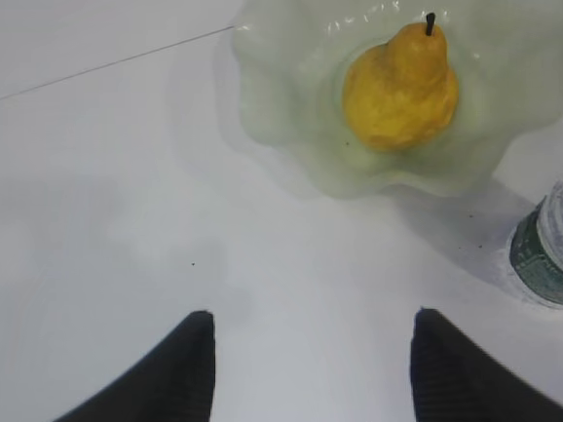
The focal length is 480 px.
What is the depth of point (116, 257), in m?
0.352
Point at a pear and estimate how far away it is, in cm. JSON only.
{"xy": [400, 88], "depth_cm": 28.4}
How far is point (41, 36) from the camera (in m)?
0.431
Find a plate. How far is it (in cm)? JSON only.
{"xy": [284, 97], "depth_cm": 34.8}
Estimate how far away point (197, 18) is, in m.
0.411
